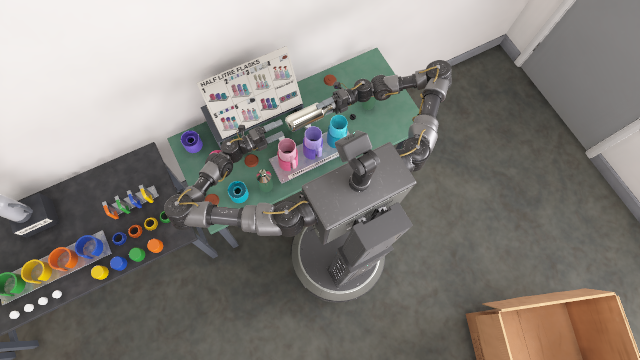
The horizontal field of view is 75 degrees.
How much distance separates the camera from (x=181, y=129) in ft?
7.024

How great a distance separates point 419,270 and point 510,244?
63.9cm

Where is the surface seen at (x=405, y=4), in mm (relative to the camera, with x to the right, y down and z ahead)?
(440, -904, 2141)

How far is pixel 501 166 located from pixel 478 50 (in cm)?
92.4

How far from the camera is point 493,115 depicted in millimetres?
3038

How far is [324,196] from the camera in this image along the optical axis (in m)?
1.378

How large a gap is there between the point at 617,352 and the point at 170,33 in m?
2.679

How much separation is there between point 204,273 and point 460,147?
1928 millimetres

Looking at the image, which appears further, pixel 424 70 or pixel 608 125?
pixel 608 125

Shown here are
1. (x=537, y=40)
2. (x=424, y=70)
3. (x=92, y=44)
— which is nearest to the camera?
(x=92, y=44)

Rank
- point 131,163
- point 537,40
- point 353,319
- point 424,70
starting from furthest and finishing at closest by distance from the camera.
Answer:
point 537,40 → point 353,319 → point 131,163 → point 424,70

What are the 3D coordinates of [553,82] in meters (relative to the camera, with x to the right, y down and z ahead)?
(1.664, -0.695, 2.962)

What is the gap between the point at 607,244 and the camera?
2.750m

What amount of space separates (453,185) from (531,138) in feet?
2.323

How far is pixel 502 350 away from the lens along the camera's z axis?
2.110 m

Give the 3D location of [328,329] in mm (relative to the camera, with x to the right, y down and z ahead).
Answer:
(51, 901, 2506)

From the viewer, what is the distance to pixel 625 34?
235.4 centimetres

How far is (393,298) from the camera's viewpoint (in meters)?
2.581

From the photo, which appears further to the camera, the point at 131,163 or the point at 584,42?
the point at 584,42

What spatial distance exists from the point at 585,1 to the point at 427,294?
2.005 metres

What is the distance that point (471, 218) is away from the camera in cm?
277.2

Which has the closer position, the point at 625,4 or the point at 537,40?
the point at 625,4

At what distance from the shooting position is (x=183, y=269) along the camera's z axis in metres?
2.588
